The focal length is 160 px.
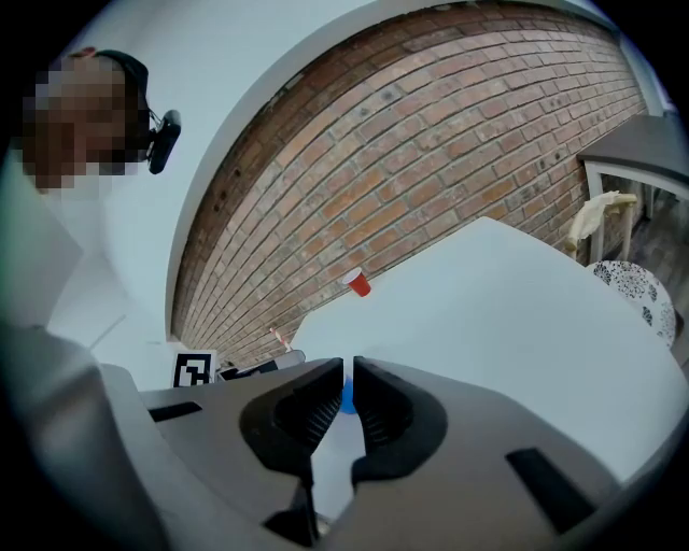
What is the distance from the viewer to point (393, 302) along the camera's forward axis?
0.429 m

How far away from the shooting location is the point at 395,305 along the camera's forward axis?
417mm

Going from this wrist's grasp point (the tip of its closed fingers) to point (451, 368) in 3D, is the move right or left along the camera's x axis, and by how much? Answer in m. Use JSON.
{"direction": "right", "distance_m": 0.166}

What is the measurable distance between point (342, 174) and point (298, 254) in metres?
0.343

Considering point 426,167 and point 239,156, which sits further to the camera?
point 239,156

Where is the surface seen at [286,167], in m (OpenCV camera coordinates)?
(-0.209, -0.376, 0.484)

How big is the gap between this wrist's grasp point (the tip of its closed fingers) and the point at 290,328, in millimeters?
872

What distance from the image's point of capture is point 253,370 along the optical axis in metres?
0.192

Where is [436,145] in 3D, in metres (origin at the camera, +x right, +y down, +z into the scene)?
(0.274, -0.398, 0.381)

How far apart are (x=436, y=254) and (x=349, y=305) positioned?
34.2 centimetres

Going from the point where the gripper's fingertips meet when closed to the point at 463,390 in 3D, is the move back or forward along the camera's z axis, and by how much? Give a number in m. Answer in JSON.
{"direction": "back", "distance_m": 0.052}

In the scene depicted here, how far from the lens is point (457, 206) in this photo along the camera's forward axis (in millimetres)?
454

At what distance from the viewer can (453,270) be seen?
1.186 ft

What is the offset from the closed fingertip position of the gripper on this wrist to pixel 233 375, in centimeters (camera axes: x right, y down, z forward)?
(-14.7, 8.2, 6.6)

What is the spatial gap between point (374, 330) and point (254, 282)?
2.157ft

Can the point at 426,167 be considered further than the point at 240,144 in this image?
No

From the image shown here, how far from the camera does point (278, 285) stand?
2.417 ft

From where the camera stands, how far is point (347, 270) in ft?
2.089

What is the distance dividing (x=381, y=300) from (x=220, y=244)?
80.3cm

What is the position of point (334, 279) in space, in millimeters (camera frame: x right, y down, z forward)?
(-52, 16, 665)

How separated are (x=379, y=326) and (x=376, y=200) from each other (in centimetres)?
38.7

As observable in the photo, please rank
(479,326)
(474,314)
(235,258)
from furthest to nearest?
(235,258), (474,314), (479,326)

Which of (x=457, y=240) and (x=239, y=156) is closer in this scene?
(x=457, y=240)

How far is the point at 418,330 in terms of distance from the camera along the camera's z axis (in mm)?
305

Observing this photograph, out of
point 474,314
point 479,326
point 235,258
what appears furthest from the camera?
point 235,258

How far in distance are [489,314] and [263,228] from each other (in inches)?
29.47

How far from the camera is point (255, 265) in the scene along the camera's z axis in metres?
0.705
